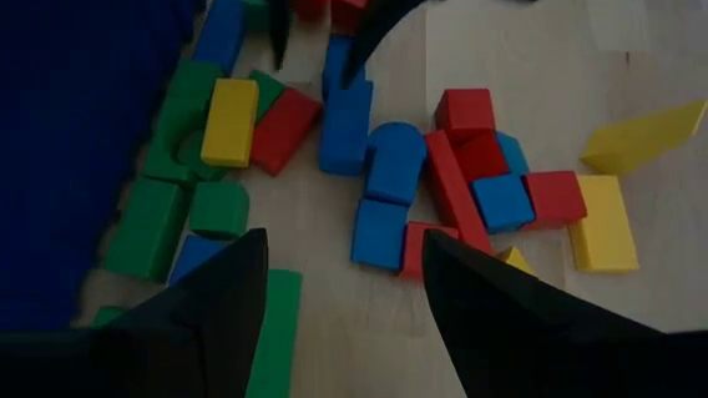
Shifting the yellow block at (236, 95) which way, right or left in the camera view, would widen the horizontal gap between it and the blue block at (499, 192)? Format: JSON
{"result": "left"}
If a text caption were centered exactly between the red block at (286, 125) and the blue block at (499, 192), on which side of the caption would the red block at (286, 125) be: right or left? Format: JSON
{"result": "left"}
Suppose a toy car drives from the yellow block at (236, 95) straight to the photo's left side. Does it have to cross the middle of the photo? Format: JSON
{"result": "no"}
